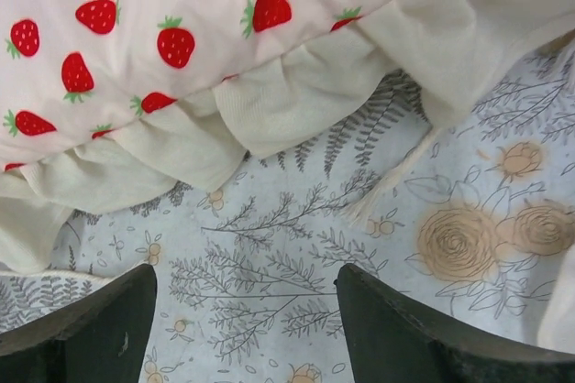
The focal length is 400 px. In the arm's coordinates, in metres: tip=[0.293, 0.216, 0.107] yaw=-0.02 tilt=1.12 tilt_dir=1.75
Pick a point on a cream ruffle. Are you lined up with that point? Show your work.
Cream ruffle: pixel (456, 40)
Where the gripper would land if lowered vertically: (310, 286)
Gap right in the image ~ 0.082 m
Gap up in the image ~ 0.090 m
Image right, in the arm's axes = (cos(yaw), sin(yaw)) = (cos(-0.02), sin(-0.02)) = (1.000, -0.020)
Image up, in the arm's axes = (-sin(yaw), cos(yaw)) = (0.020, 1.000)
Move = gap right * image right + gap up * image up = 0.082 * (1.000, -0.020) + 0.090 * (0.020, 1.000) = (0.084, 0.088) m
New position = tip + move = (0.293, 0.216) + (0.084, 0.088) = (0.377, 0.304) m
Length of the move = sqrt(0.084**2 + 0.088**2) = 0.122 m
Lined up (within 0.02 m)? 0.122 >= 0.02, so no
